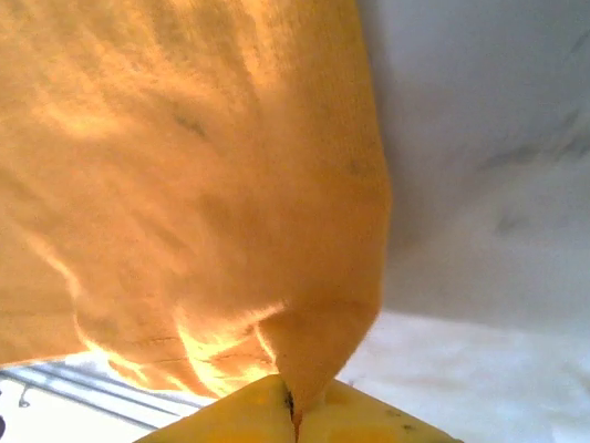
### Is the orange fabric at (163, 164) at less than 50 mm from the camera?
No

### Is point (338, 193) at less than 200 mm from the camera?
Yes

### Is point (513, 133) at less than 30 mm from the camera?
No

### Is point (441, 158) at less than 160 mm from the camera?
Yes

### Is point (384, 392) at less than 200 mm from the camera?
Yes

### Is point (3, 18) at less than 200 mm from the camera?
Yes

